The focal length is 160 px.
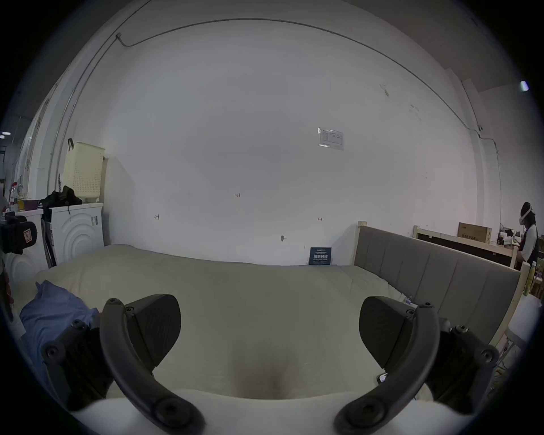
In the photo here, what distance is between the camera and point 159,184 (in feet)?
3.37

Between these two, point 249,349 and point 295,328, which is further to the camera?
point 295,328

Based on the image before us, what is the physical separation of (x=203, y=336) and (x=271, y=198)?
92.0 centimetres

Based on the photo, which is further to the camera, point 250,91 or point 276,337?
point 250,91

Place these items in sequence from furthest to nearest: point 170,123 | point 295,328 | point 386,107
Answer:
point 386,107 > point 170,123 > point 295,328

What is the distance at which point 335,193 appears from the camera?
1.17 m

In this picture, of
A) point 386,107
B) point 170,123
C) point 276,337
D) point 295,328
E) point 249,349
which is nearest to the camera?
point 249,349

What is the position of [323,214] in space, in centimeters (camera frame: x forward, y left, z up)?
(117.5, -38.6, 2.3)

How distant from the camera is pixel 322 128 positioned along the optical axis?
3.633 ft

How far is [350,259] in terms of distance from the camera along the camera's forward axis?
1224 millimetres

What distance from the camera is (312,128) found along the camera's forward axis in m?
1.10

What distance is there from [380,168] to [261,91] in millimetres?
1205

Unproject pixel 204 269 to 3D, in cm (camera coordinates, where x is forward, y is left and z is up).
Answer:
(90.4, 41.3, -31.6)

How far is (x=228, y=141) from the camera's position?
105.2 cm

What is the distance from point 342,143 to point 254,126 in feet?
2.32

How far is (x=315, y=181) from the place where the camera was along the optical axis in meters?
1.14

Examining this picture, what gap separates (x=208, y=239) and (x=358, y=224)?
3.786ft

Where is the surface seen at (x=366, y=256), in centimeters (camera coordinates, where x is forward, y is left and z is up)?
(98.2, -65.8, -27.2)

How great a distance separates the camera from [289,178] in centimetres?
112.3

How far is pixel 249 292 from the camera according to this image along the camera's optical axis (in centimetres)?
70.7

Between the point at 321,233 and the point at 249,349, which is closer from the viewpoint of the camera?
the point at 249,349

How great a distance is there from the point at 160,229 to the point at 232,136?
2.946 feet

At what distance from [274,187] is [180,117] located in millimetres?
962
